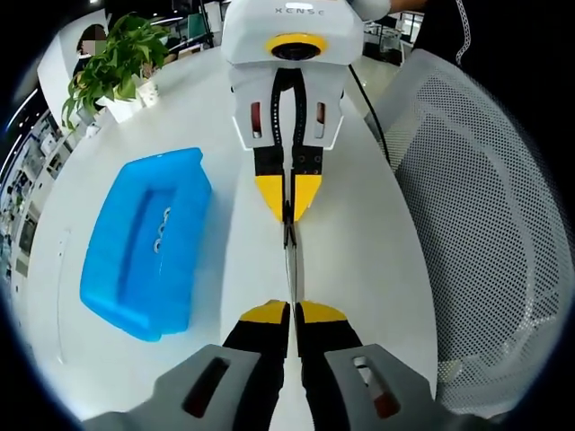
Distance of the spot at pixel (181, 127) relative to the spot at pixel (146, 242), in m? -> About 0.226 meters.
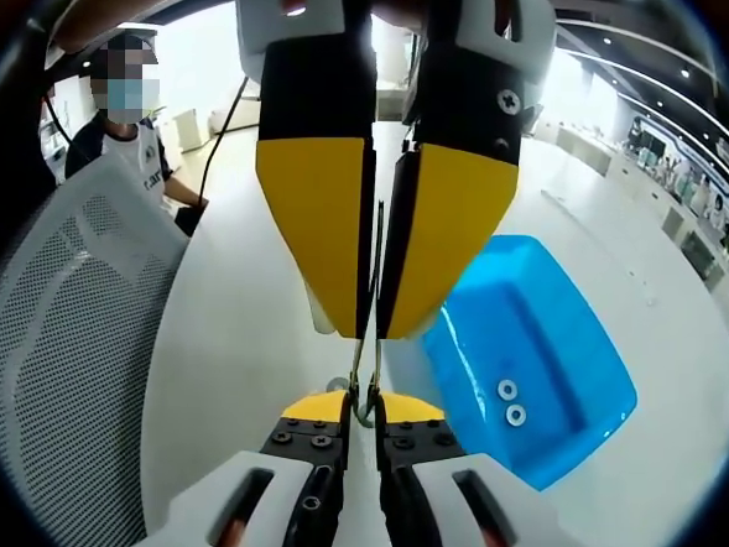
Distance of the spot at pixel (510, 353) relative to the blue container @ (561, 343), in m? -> About 0.046 meters.
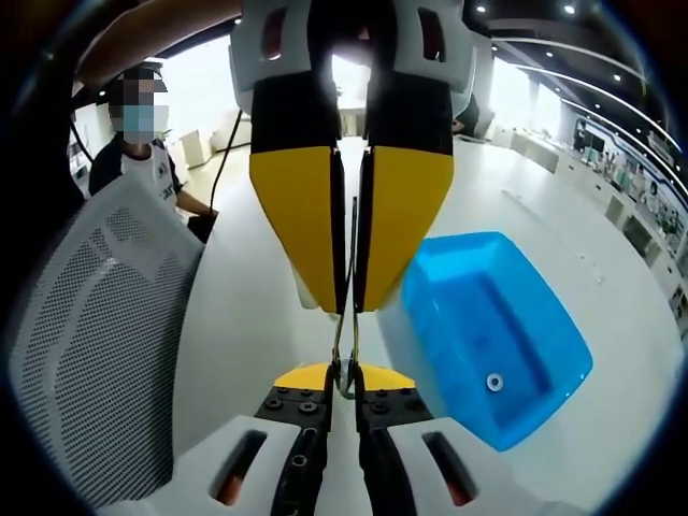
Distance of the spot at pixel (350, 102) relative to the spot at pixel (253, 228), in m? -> About 2.662 meters.
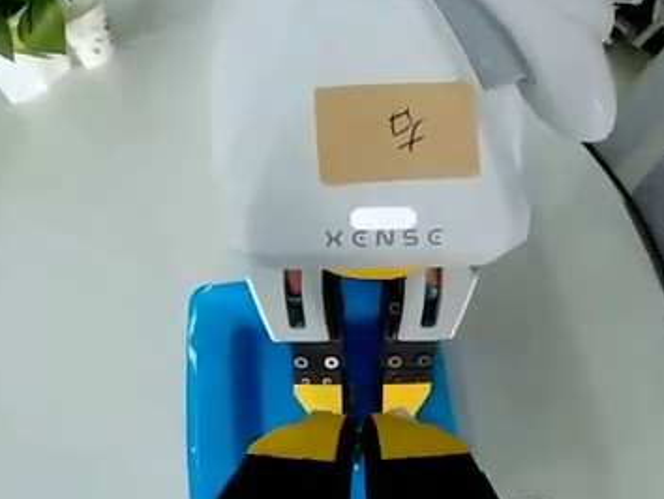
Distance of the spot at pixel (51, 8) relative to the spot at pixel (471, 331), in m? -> About 0.489 meters.
